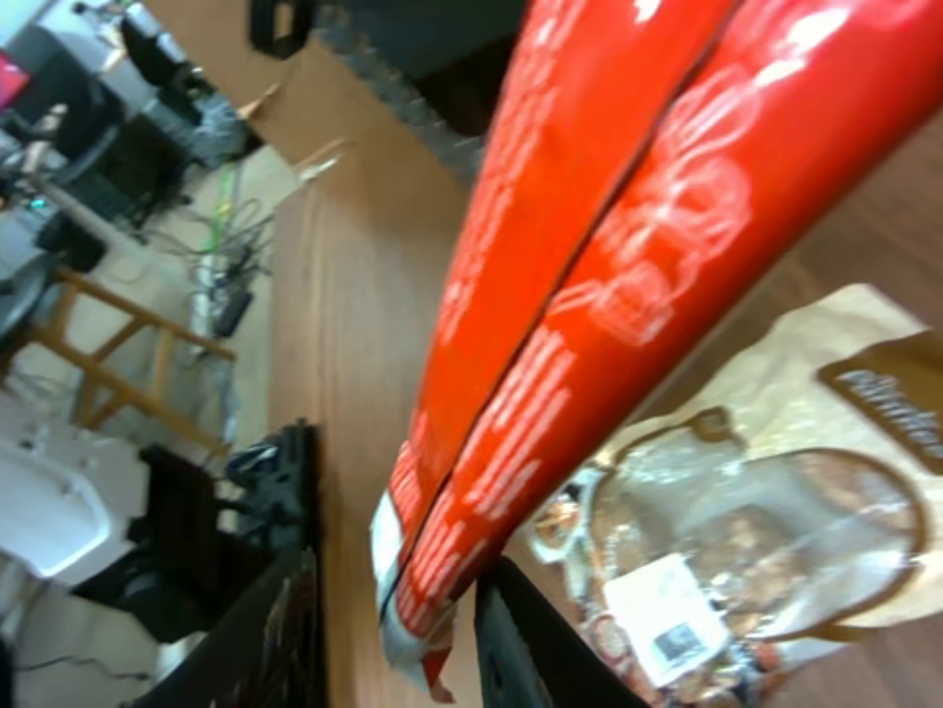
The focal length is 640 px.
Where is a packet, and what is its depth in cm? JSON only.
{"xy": [788, 518], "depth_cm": 28.3}
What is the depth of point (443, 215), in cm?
61.0
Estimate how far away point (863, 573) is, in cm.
26.2
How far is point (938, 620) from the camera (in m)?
0.25
